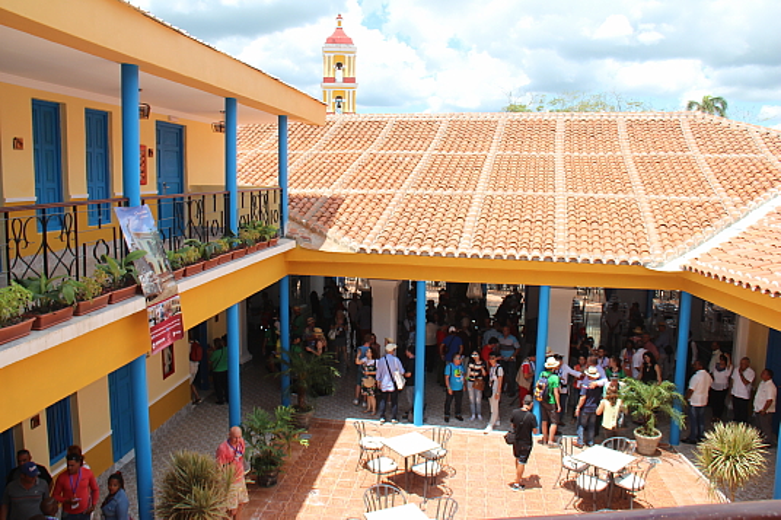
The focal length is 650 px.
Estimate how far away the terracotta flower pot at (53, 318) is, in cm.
578.5
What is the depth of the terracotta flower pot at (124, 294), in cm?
690.4
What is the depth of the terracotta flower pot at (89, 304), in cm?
635.7
